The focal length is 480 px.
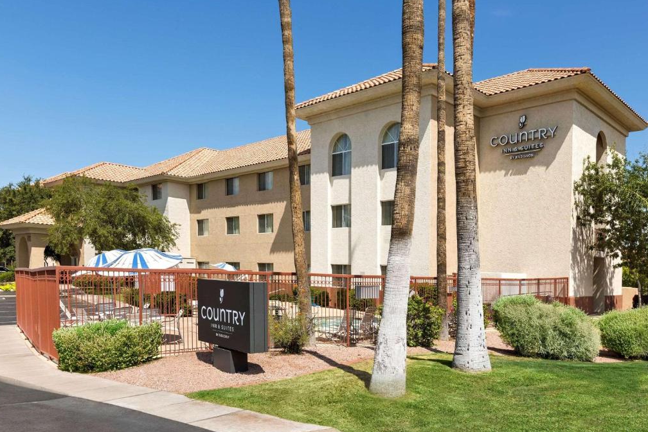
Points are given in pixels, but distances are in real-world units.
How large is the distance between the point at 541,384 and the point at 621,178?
16.4 metres

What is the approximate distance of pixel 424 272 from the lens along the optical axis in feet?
73.9

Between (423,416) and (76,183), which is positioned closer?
(423,416)

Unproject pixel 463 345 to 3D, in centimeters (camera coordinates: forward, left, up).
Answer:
(1036, -300, -279)

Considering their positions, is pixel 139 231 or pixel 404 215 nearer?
pixel 404 215

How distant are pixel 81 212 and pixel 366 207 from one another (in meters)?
19.0

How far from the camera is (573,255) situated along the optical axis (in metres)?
22.4

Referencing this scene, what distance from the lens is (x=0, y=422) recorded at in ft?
23.5

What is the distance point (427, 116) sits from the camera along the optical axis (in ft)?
74.3

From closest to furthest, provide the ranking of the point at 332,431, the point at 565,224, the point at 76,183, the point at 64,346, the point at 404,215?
1. the point at 332,431
2. the point at 404,215
3. the point at 64,346
4. the point at 565,224
5. the point at 76,183

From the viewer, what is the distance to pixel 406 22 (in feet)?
29.4

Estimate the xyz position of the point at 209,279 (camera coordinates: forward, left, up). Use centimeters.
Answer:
(1116, 265, -148)

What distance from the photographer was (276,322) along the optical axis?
40.9 ft

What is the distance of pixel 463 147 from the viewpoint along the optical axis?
423 inches

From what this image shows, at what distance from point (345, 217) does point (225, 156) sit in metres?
16.7

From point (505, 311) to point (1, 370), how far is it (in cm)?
1234

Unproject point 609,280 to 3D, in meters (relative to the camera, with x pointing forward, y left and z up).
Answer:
(26.53, -15.70, -3.57)

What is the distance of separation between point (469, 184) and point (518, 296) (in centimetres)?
468

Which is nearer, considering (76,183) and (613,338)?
(613,338)

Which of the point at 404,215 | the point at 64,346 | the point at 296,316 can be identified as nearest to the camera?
the point at 404,215

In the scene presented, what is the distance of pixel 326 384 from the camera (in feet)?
29.9

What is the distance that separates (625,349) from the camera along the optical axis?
41.6 feet

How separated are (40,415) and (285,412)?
3.81 metres
